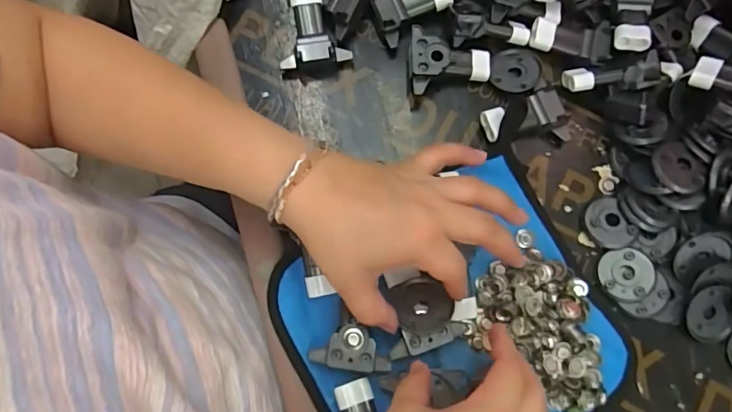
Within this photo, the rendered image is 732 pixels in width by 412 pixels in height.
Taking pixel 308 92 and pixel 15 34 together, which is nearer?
pixel 15 34

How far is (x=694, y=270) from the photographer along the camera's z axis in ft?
1.223

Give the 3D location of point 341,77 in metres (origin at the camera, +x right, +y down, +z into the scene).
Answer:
(-0.020, -0.107, 0.416)

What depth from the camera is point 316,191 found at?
279mm

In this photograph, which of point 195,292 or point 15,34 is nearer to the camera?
point 15,34

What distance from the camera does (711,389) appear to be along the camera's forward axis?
366mm

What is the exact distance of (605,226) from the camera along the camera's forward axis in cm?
38.1

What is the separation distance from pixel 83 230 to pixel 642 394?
0.385 meters

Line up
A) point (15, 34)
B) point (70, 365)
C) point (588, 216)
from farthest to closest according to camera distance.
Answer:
point (588, 216)
point (15, 34)
point (70, 365)

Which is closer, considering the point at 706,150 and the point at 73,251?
the point at 73,251

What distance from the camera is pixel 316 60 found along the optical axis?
39.8 cm

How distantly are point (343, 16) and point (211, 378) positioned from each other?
287 mm

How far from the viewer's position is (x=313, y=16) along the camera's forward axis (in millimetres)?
408

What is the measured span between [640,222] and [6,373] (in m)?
0.397

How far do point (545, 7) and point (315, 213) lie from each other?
27.4 cm

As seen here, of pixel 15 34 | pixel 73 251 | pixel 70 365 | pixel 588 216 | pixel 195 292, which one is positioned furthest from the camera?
pixel 588 216

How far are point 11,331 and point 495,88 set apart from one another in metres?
0.356

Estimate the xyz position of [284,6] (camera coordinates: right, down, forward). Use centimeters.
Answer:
(-6.9, -17.0, 42.5)

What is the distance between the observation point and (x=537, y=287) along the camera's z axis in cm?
37.0

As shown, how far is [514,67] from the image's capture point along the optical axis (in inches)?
16.39

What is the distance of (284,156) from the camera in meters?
0.288

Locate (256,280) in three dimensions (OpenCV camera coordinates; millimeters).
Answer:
(-82, 56, 374)

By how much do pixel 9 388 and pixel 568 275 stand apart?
340 mm
